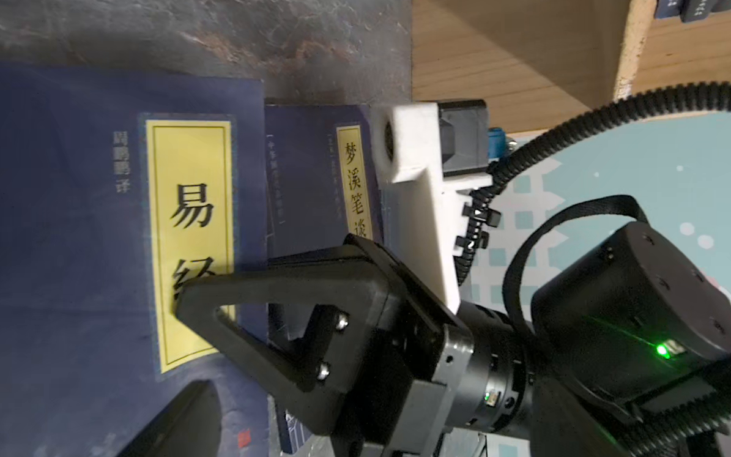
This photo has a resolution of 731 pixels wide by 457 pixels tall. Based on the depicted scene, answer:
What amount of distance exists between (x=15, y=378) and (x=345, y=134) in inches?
9.21

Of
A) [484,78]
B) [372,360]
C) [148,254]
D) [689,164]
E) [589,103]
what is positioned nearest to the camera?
[148,254]

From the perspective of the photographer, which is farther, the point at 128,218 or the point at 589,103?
the point at 589,103

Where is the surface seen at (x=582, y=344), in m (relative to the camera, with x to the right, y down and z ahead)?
(0.091, 0.044, 0.177)

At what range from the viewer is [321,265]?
7.23 inches

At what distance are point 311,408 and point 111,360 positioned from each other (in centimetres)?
7.7

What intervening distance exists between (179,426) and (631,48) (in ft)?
1.031

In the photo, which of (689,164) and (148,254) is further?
(689,164)

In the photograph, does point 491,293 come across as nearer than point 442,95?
No

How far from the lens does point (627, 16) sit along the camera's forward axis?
9.14 inches

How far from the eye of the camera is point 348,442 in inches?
6.77

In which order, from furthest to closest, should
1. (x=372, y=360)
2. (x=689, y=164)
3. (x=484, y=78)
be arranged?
1. (x=689, y=164)
2. (x=484, y=78)
3. (x=372, y=360)

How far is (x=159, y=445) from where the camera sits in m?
0.081

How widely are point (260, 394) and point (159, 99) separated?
136 mm

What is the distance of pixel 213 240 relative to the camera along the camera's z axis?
0.566 feet

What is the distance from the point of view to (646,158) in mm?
649

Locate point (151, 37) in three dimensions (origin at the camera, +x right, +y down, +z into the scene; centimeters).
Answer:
(-9.4, -7.9, 17.2)

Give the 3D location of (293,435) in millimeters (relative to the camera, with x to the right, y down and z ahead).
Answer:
(-40, 106, 247)

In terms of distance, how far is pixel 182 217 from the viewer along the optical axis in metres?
0.163

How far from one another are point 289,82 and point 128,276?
0.517 feet

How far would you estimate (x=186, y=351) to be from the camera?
6.80 inches

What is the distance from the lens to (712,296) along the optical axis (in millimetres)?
172

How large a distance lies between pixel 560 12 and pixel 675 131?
37.1cm
